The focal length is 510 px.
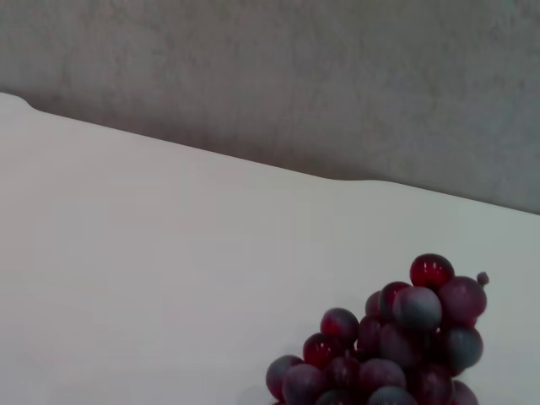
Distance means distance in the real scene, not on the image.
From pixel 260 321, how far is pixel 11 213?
0.228 m

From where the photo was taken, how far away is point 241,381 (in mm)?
287

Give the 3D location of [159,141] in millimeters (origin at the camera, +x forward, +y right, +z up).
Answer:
(523, -118, 64)

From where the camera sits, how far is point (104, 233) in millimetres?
397

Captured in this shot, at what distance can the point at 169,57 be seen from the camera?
507mm

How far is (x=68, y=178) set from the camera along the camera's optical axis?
461 millimetres

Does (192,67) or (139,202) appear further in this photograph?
(192,67)

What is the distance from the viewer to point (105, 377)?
0.923ft

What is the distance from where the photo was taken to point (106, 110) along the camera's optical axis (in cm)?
57.2

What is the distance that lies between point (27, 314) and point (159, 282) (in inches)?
3.23

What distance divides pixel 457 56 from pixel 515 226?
15.1 centimetres

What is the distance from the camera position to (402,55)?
16.75 inches

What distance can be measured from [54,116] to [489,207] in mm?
451

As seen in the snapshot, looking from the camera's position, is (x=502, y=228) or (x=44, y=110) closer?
(x=502, y=228)

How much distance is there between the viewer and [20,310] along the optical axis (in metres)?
0.319

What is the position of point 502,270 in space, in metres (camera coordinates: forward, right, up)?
(0.394, 0.173, -0.051)

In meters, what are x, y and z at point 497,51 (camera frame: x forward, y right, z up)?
(0.397, 0.170, 0.117)

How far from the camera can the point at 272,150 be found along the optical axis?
524 millimetres

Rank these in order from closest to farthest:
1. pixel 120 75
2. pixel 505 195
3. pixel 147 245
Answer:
pixel 147 245 → pixel 505 195 → pixel 120 75

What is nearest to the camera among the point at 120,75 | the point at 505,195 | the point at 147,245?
the point at 147,245

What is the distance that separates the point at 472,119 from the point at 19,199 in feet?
1.260

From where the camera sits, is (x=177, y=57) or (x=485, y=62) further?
(x=177, y=57)

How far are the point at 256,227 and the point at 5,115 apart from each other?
33.5 centimetres
